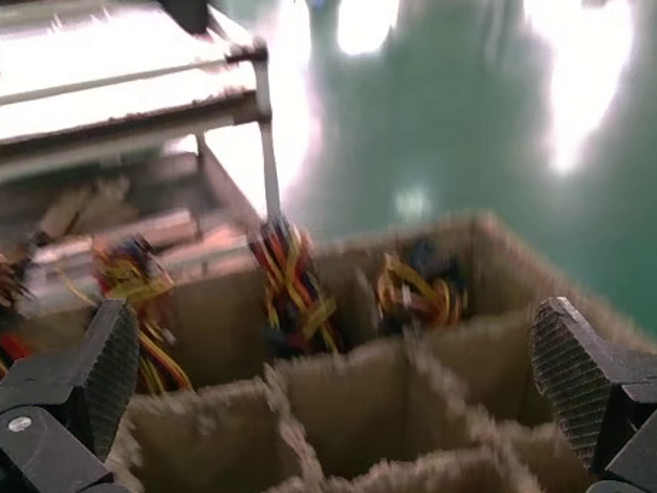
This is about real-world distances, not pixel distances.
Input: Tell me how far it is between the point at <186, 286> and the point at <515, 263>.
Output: The real-world distance between the point at <186, 286> and the point at <515, 263> is approximately 22.7 cm.
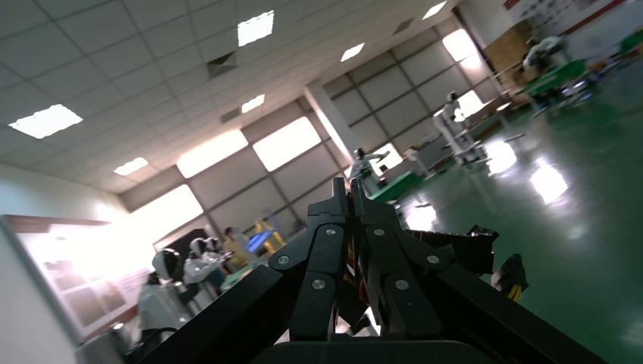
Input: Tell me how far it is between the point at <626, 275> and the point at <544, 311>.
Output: The real-world distance between the point at <626, 275> and the point at <544, 311> is approximately 49.4 cm.
